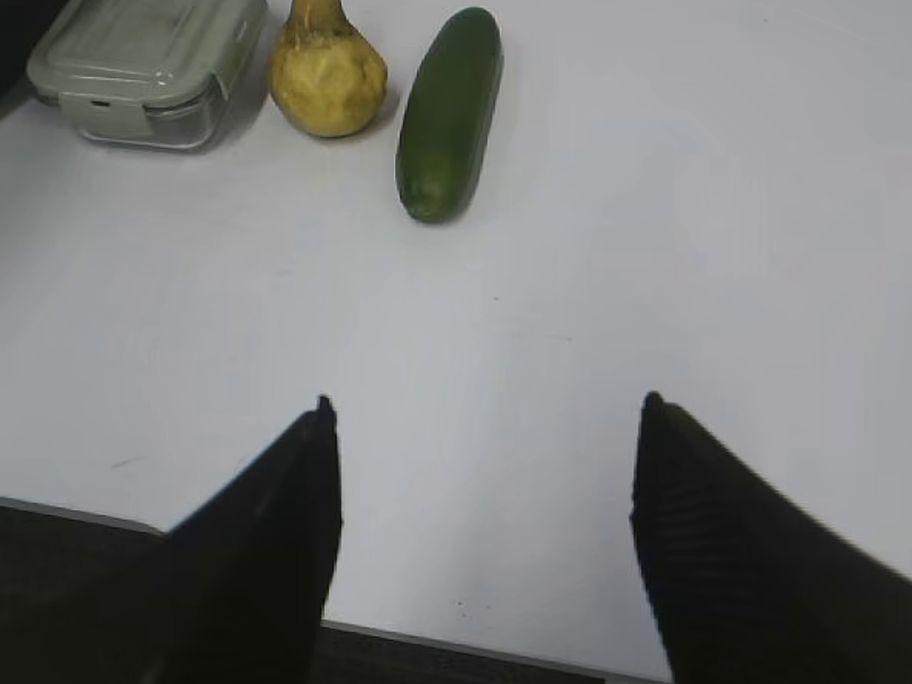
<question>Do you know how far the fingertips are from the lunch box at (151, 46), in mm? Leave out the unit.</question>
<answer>379</answer>
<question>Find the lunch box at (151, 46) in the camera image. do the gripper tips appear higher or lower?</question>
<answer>lower</answer>
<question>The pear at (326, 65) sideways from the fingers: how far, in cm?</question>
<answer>left 8.2</answer>
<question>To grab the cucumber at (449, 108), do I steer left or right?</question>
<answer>left</answer>
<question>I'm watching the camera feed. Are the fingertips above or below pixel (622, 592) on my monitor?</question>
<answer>above</answer>
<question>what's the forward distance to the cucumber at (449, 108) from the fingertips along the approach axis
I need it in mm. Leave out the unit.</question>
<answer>333</answer>
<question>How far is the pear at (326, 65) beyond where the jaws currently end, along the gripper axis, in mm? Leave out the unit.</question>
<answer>334</answer>
